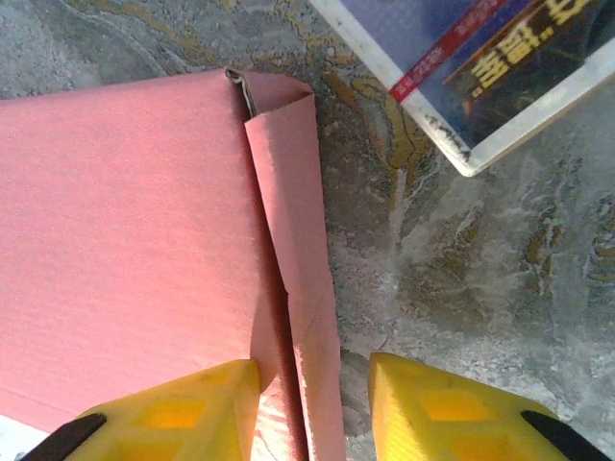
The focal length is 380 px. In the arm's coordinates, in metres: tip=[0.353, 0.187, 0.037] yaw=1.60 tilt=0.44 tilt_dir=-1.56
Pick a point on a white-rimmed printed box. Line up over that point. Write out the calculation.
White-rimmed printed box: pixel (480, 58)
Where the gripper would land: (321, 358)
Gap right in the image ≈ 0.028 m
Gap up in the image ≈ 0.070 m
Image right, in the arm's axes = (cos(yaw), sin(yaw)) = (cos(1.60), sin(1.60)) = (-0.029, 1.000)
Image up, in the arm's axes = (-sin(yaw), cos(yaw)) = (-1.000, -0.029)
Move = gap right × image right + gap up × image up = 0.028 × (-0.029, 1.000) + 0.070 × (-1.000, -0.029) = (-0.071, 0.026) m
Target = tip + move = (0.353, 0.187) + (-0.071, 0.026) = (0.282, 0.213) m
Length of the move = √((-0.071)² + 0.026²) = 0.076 m
Lined up before the move (within 0.02 m)? 0.076 ≥ 0.02, so no
